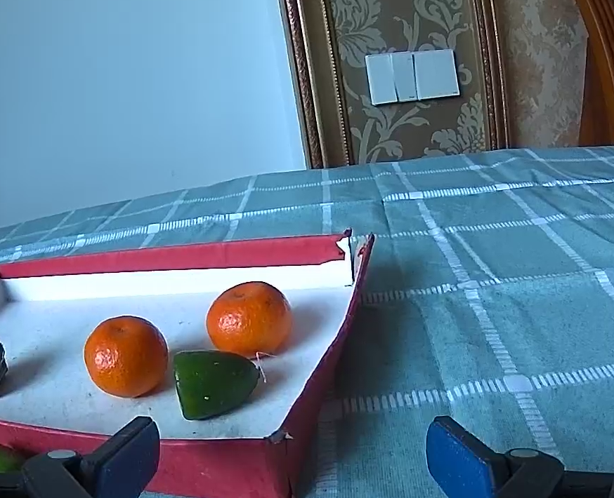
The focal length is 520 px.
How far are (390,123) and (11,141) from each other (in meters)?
0.690

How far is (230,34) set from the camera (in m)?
0.884

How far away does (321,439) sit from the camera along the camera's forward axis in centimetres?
21.2

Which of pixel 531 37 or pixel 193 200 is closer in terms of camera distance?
pixel 193 200

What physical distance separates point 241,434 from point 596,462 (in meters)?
0.151

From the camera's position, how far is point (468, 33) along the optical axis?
90.8 centimetres

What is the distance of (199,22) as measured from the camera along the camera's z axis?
0.864m

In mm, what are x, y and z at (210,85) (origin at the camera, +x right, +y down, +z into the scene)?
(-170, -296, 903)

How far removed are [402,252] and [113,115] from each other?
68.6cm

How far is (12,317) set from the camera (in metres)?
0.377

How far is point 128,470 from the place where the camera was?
4.01 inches

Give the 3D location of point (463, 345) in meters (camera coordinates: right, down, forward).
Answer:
(0.081, 0.049, 0.261)

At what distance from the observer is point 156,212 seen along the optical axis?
61.9 centimetres

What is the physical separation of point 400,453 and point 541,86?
1.056 metres

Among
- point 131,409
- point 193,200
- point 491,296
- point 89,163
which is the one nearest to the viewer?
point 131,409

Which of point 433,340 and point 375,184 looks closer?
point 433,340

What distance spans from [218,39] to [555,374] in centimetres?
83.2

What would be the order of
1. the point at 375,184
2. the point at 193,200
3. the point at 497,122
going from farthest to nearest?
the point at 497,122, the point at 193,200, the point at 375,184

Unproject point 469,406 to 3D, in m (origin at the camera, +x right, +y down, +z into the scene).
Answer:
(0.072, 0.068, 0.215)

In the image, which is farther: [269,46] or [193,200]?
[269,46]

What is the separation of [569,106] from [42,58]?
108.8 centimetres

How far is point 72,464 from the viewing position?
87 mm

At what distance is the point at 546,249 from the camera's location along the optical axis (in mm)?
361
